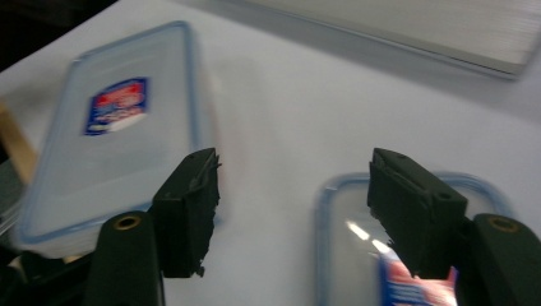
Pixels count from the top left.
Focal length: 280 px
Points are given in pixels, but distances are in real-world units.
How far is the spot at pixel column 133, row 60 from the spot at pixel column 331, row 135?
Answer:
18.3 cm or so.
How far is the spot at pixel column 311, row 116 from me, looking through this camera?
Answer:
25.4 cm from the camera.
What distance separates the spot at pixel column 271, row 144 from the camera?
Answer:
It's roughly 24.7 cm from the lens.
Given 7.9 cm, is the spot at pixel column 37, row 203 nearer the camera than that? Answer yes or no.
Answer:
No
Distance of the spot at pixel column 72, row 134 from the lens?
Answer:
It's roughly 20.4 cm from the lens.
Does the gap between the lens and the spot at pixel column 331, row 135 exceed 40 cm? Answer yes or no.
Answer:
No
